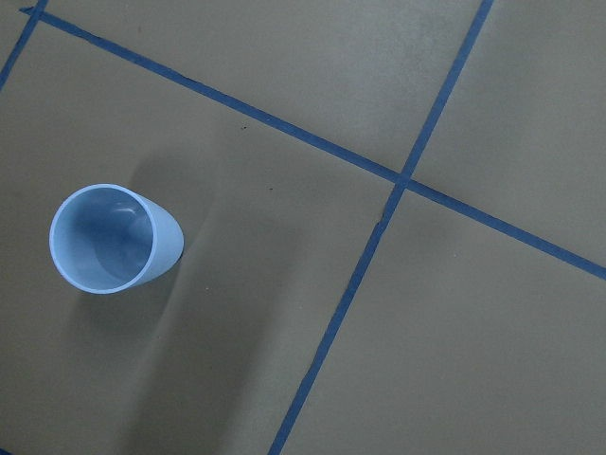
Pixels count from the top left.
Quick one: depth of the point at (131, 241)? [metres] 0.411 metres
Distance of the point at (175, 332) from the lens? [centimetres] 41.3 centimetres
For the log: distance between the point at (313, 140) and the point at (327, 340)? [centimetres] 18.9 centimetres
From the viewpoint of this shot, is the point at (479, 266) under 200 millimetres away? nope
